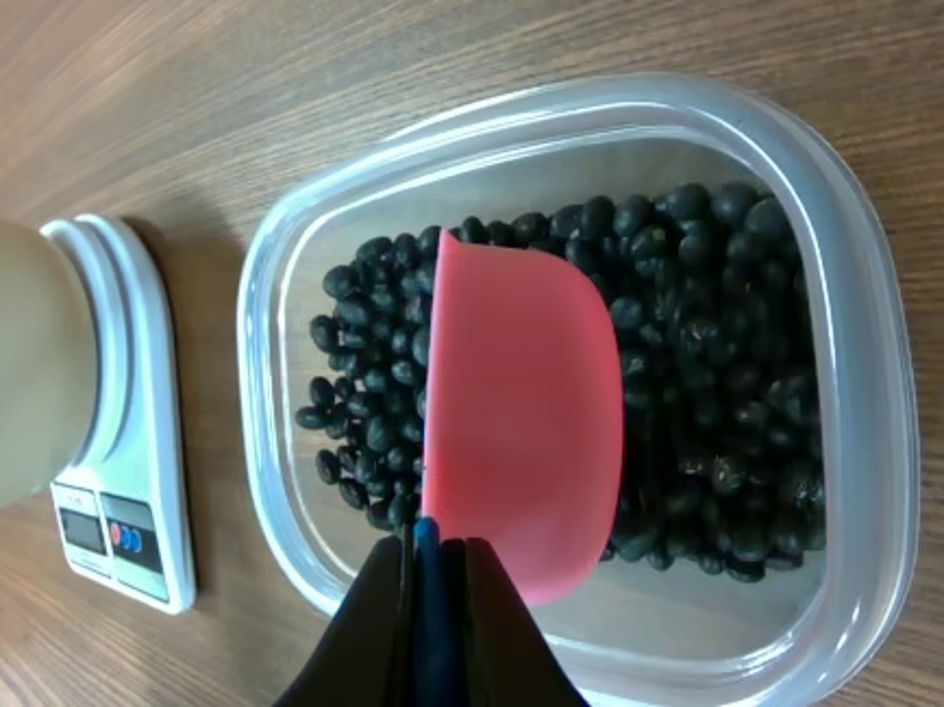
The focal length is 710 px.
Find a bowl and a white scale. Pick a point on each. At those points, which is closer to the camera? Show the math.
Bowl: at (677, 638), depth ~ 19.0 cm
White scale: at (118, 492), depth ~ 38.8 cm
Compare the depths: 19.0 < 38.8
Answer: bowl
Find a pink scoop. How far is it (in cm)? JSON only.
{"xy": [523, 423], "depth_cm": 12.1}
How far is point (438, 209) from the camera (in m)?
0.184
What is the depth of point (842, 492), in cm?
10.4
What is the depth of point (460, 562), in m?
0.084
